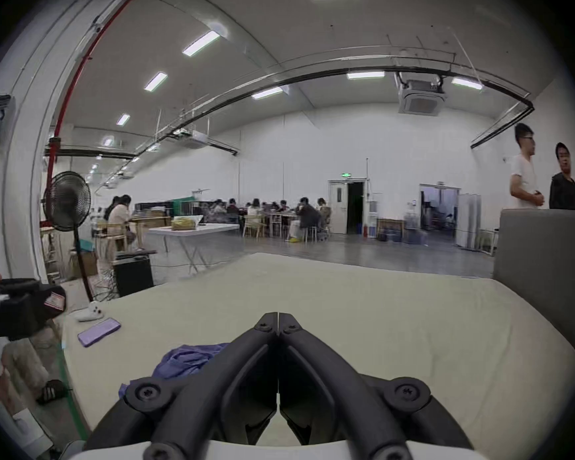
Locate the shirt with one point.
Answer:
(186, 360)

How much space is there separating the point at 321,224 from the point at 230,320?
514.8 cm

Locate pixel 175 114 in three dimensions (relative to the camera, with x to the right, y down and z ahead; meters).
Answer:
(-4.736, -5.044, 6.195)

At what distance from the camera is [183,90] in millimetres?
4779

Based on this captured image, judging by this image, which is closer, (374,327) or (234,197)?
(374,327)

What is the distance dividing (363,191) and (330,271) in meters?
6.481

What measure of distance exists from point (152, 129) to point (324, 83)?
26.276 ft

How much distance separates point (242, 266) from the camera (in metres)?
1.183

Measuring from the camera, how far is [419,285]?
858 mm

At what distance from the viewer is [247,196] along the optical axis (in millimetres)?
8800

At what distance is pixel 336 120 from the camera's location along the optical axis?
6797 mm

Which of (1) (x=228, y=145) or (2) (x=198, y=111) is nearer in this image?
(2) (x=198, y=111)

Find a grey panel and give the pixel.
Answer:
[545,276]

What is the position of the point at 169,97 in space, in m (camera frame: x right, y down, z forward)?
(-4.268, -5.001, 4.952)

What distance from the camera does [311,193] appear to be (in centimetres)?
757.6

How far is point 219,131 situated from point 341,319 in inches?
428.89

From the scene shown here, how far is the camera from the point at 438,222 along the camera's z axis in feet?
20.075

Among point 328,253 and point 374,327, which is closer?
point 374,327

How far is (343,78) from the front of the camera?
4.821 m
